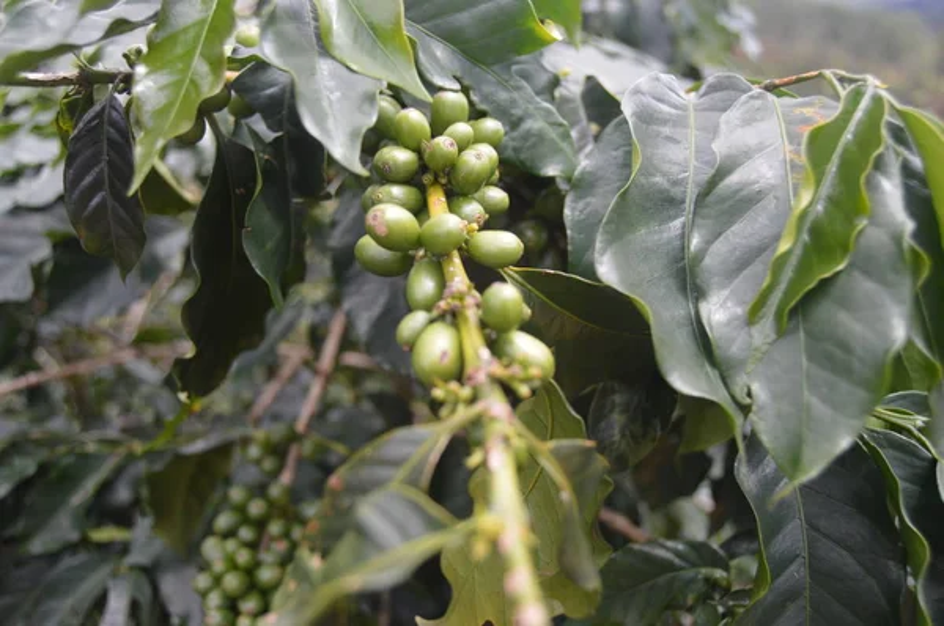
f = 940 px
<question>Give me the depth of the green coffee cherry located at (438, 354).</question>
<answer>Roughly 214 millimeters.</answer>
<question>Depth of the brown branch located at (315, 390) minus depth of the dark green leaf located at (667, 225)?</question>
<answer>Roughly 226 millimeters.</answer>
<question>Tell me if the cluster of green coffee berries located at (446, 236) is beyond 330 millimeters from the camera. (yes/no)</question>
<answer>No.</answer>
